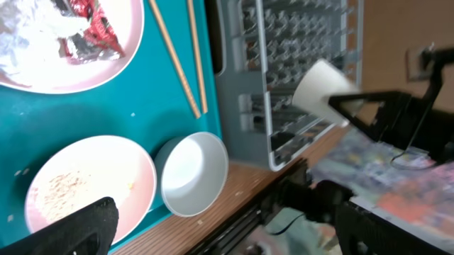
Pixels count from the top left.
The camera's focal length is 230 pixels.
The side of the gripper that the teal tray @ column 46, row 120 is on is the left.
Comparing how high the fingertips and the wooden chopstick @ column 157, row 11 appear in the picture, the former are lower.
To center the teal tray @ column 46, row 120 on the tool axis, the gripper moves 184 mm left and 23 mm down.
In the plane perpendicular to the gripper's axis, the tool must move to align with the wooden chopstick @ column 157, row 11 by 92 mm left and 78 mm up.
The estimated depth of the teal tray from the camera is 232 mm.
